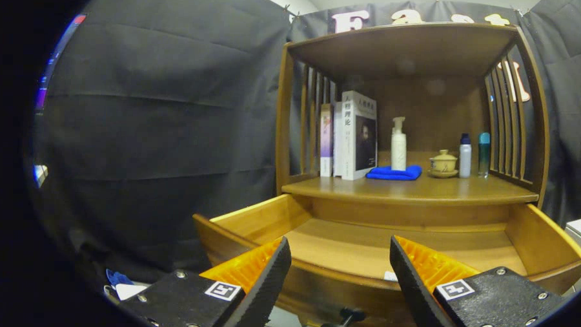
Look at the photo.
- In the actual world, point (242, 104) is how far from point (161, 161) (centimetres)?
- Looks like 52.4cm.
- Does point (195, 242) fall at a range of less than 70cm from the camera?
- No
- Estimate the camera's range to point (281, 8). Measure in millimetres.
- Somewhere near 1251mm.
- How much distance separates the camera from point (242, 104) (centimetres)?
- About 104.2cm from the camera.
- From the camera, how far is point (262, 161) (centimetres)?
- Point (262, 161) sits about 109.9cm away.
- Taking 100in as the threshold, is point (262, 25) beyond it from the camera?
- No
